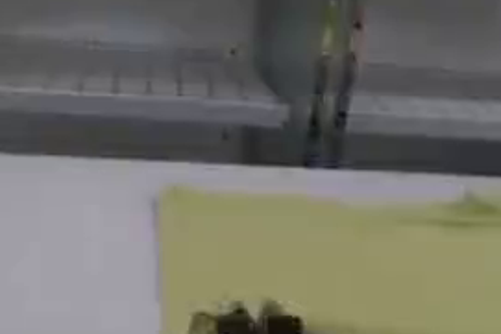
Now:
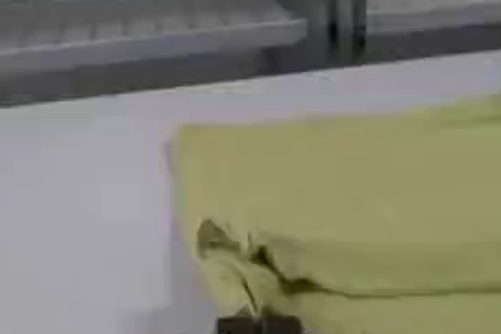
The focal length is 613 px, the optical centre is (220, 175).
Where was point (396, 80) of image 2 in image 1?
[366, 188]
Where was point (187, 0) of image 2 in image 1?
[180, 67]
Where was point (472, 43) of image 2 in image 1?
[444, 151]
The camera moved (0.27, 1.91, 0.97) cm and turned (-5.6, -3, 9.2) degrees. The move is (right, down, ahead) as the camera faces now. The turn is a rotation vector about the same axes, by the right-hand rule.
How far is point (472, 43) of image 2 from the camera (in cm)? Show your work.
Match in image 1: (444, 151)
Lens distortion: small
With the camera's turn undone = (444, 151) rotated by (5.6, 3, -9.2) degrees = (472, 50)
Shift in y = 50 − 43 = 7 px, too small to triangulate
Estimated depth ≈ 145.4 cm
